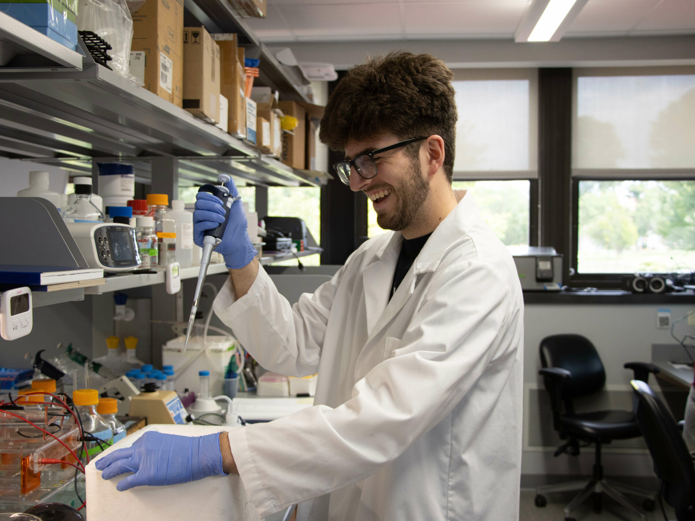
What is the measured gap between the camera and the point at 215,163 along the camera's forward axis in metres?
2.05

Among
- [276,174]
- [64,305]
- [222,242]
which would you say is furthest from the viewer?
[276,174]

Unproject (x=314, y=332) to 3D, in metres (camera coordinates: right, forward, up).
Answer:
(-0.09, 1.47, -0.20)

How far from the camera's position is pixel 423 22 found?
141 inches

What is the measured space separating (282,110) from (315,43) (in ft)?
5.19

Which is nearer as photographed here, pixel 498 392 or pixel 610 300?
pixel 498 392

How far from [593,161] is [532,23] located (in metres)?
1.42

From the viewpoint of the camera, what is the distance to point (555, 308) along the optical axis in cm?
342

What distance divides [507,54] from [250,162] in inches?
103

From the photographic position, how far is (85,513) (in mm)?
991

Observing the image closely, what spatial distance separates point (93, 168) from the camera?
5.99ft

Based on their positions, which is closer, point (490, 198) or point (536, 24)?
point (536, 24)

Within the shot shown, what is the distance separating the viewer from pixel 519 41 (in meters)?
3.41

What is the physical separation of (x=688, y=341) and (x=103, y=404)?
11.5 feet

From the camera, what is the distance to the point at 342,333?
140 cm

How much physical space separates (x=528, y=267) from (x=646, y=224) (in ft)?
3.86

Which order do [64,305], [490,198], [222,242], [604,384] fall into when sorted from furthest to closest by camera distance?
1. [490,198]
2. [604,384]
3. [64,305]
4. [222,242]

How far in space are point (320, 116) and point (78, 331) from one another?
1759 mm

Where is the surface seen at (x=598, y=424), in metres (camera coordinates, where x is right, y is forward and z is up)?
(1.37, 2.91, -0.89)

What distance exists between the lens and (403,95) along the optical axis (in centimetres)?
115

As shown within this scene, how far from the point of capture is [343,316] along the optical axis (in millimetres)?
1414

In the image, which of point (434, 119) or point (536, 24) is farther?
point (536, 24)

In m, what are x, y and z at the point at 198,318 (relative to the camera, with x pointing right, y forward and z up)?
(-0.60, 2.09, -0.23)
